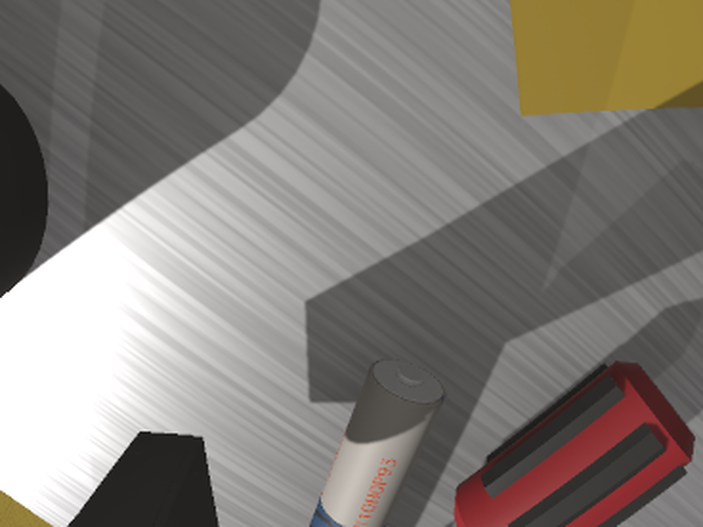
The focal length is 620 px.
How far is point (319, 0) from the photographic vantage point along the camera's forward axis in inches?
3.65

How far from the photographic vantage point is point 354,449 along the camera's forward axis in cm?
10.5

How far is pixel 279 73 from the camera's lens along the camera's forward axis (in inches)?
3.81

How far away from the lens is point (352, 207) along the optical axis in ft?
0.340

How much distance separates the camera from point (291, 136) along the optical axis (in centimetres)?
10.0

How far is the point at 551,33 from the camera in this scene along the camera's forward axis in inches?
3.56

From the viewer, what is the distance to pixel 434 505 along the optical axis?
124 mm

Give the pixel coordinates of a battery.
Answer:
(369, 472)

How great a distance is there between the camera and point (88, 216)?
4.16 inches

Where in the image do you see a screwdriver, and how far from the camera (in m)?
[549, 489], 0.096 m
